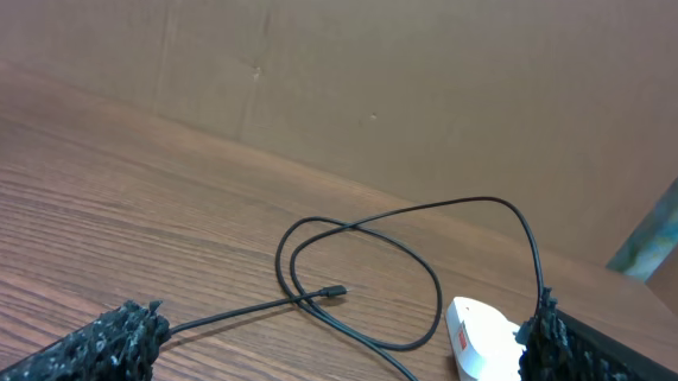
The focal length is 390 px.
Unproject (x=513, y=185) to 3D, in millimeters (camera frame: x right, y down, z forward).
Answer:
(285, -8, 623)

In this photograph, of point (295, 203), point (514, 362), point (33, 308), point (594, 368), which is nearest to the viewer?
point (594, 368)

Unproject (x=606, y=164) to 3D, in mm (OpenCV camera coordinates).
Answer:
(422, -41, 595)

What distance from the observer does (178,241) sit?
38.4 centimetres

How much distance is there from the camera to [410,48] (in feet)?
1.828

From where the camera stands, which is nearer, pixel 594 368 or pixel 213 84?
pixel 594 368

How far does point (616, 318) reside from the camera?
1.722 ft

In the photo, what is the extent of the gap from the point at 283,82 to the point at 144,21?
0.227 meters

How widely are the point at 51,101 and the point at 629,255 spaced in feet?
3.137

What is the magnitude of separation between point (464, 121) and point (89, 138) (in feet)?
1.732

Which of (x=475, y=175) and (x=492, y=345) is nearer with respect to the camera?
(x=492, y=345)

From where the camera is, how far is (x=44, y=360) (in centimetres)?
6.5

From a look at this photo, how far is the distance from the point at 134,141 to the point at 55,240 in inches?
8.88

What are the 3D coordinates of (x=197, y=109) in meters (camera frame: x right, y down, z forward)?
(-0.228, -0.131, 0.625)

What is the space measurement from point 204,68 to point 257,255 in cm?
34.7

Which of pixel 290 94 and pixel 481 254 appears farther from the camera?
pixel 290 94

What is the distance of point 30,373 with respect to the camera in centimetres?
6.1

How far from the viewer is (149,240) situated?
37.2 centimetres

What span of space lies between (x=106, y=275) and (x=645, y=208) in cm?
75.6

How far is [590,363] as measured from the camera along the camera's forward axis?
0.072 metres

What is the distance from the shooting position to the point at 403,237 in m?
0.532

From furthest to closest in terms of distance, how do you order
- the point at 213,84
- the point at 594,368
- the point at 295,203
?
the point at 213,84, the point at 295,203, the point at 594,368

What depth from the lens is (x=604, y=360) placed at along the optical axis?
6.8 cm
